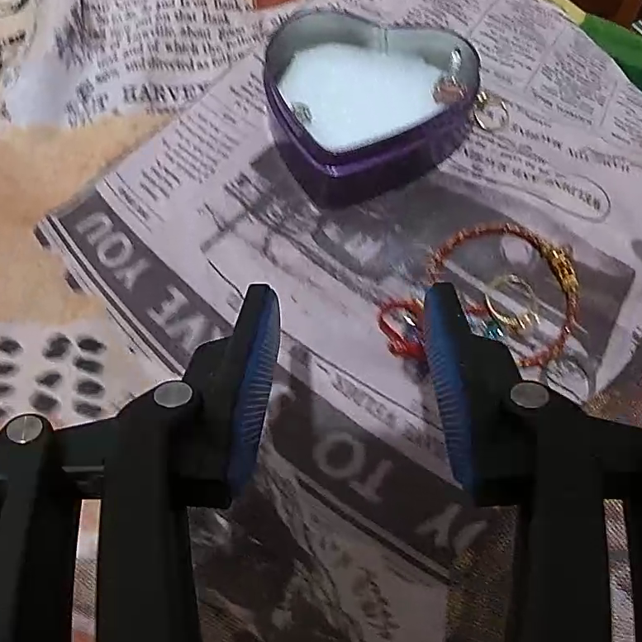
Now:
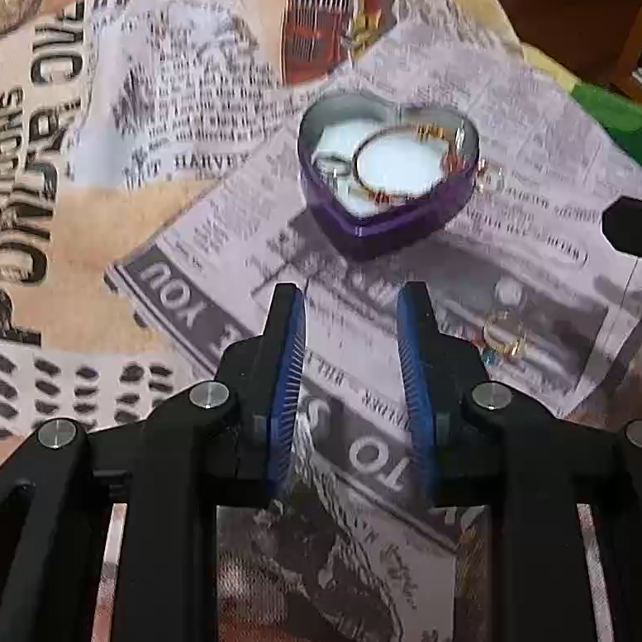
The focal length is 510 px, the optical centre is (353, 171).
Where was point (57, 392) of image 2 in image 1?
out of view
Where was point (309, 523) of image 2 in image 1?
[262, 547]
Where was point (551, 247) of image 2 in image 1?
[567, 196]
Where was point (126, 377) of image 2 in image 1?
[51, 351]
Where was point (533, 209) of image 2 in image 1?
[543, 150]
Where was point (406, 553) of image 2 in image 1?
[386, 582]
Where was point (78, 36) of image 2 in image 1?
out of view
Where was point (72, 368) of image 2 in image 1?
out of view
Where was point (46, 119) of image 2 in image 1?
out of view
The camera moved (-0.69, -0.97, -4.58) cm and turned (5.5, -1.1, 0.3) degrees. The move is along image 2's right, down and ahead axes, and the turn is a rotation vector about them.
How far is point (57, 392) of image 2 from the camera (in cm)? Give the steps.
In image 1: out of view, so can't triangulate
Depth by eye ≈ 17.5 cm
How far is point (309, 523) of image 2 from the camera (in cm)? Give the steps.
In image 1: (262, 547)
Lens distortion: too large to triangulate
Depth by eye ≈ 14.6 cm
